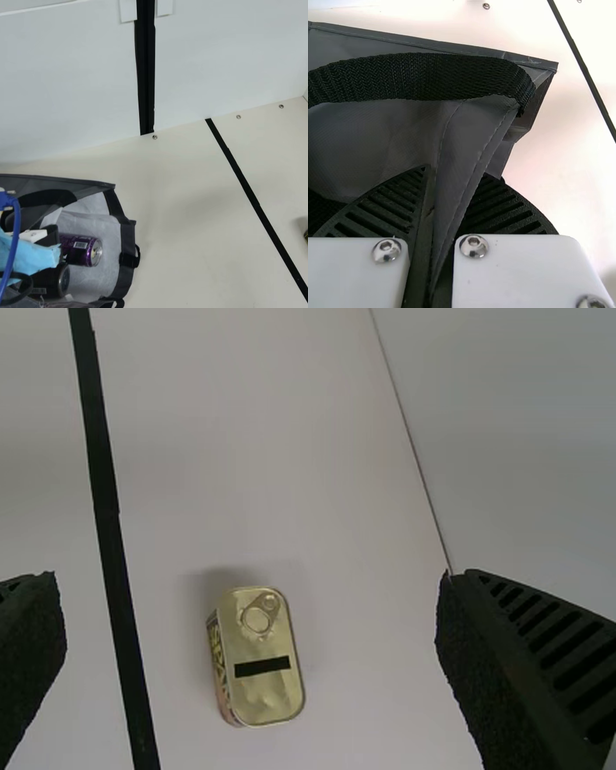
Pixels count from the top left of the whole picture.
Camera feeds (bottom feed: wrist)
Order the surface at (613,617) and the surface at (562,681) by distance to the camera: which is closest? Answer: The surface at (562,681).
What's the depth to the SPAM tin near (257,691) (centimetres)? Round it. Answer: About 39 centimeters.
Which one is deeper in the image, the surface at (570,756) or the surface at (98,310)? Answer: The surface at (98,310).
